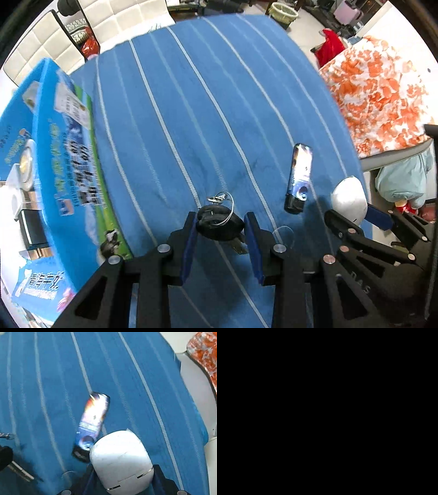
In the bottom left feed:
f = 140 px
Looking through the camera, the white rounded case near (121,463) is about 3.9 inches away.
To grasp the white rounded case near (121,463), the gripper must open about 1.7 inches.
